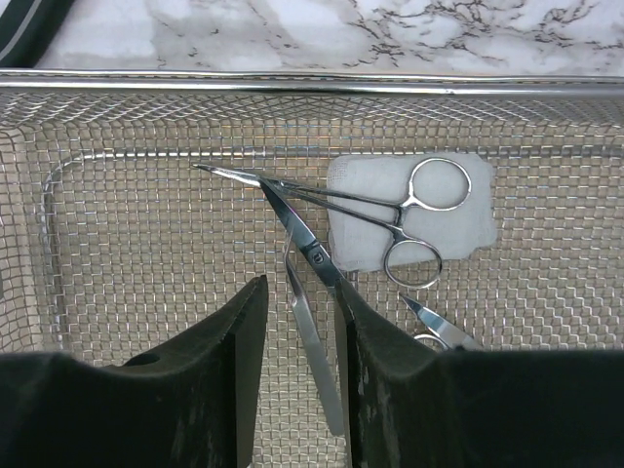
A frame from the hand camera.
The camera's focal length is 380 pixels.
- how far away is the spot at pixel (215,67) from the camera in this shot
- 6.9 inches
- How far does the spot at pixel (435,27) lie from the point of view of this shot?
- 6.8 inches
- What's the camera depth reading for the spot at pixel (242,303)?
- 4.4 inches
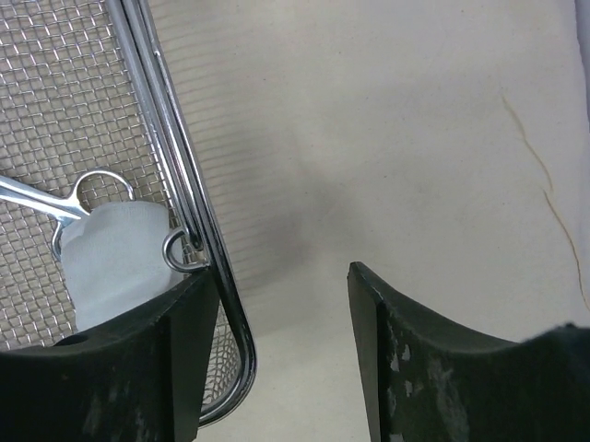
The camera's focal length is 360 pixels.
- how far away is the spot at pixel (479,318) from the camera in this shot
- 9.0 inches
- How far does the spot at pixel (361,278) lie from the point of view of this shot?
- 4.7 inches
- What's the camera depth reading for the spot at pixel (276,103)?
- 7.4 inches
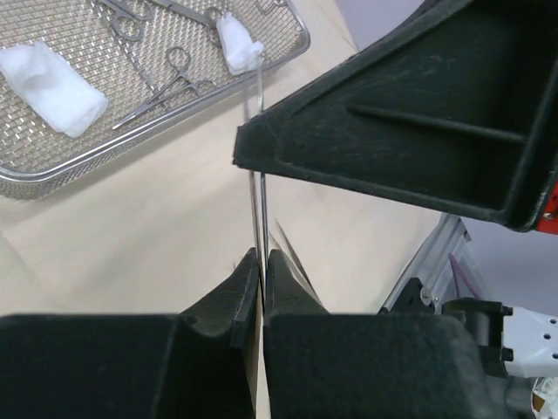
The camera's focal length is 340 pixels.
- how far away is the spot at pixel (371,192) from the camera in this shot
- 4.0 inches
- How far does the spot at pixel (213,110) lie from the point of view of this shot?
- 14.8 inches
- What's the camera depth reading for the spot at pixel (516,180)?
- 3.7 inches
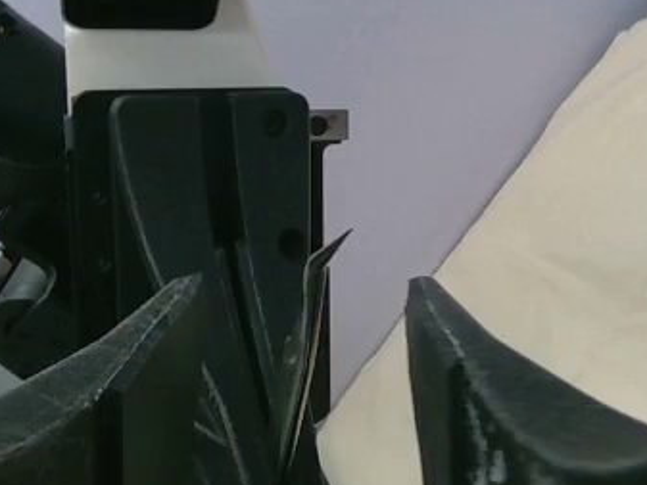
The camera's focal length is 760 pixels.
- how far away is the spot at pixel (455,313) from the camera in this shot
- 4.7 inches
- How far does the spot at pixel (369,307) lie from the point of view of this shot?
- 34.5 inches
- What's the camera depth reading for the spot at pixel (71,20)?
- 7.8 inches
